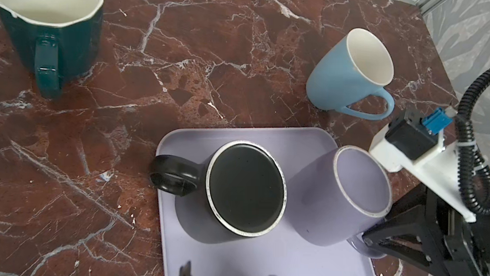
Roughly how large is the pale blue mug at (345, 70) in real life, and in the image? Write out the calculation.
True size ≈ 9.9 cm
Edges: (318, 64), (391, 80)
Apparent size = √((391 - 318)² + (80 - 64)²) = 75 px
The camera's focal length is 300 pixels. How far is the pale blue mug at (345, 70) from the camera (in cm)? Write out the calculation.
Distance from the camera = focal length × true size / apparent size = 300 × 9.9 / 75 = 39.6 cm
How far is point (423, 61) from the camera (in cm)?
66.3
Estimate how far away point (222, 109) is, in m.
0.397
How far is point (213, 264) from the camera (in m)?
0.318
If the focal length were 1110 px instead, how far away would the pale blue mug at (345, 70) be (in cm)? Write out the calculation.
Distance from the camera = focal length × true size / apparent size = 1110 × 9.9 / 75 = 146.5 cm
